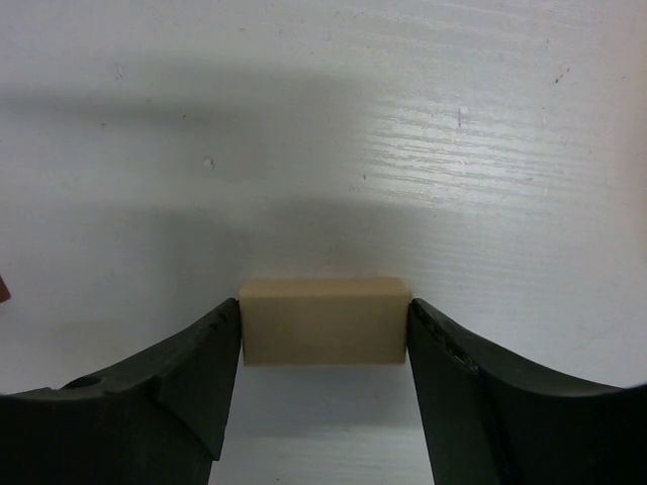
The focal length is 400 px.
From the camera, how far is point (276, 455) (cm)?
16.8 cm.
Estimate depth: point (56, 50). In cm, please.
13.2 cm.
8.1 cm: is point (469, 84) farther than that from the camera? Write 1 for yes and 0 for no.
1
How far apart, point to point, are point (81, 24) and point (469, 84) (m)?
0.131 m.
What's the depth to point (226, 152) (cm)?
14.0 cm.
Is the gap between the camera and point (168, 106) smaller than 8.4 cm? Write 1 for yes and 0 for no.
0
